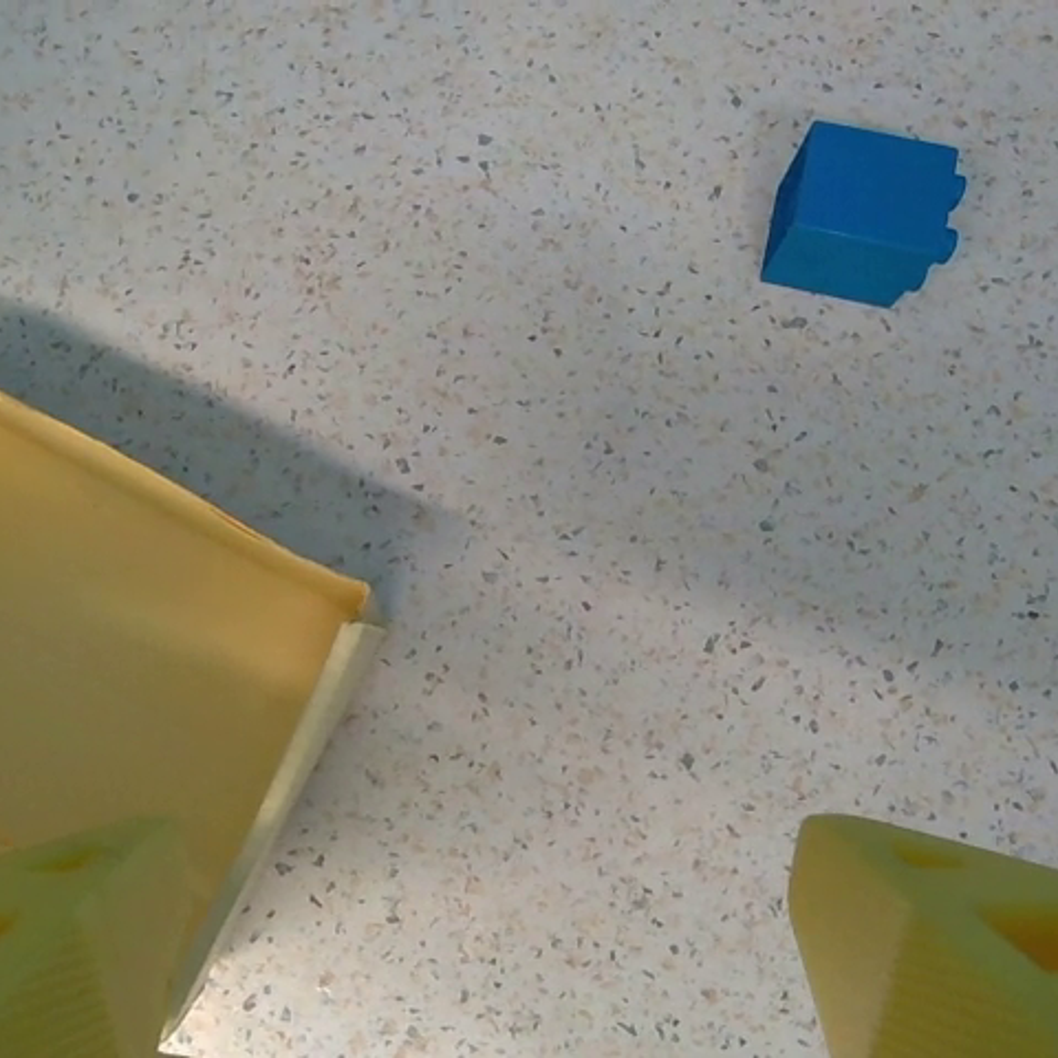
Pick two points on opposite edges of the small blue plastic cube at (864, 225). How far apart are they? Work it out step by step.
Real size ≈ 4.4 cm
Opposite edges: (850, 301), (882, 132)
Size in pixels = sqrt((882 - 850)^2 + (301 - 132)^2) = 172 px
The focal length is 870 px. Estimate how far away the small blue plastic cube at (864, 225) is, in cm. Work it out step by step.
Depth = focal length * real size / size in pixels = 870 * 4.4 / 172 = 22.3 cm
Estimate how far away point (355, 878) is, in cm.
22.6
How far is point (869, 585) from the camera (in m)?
0.235
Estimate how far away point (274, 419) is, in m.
0.250
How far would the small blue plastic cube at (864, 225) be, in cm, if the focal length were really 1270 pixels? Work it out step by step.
Depth = focal length * real size / size in pixels = 1270 * 4.4 / 172 = 32.5 cm
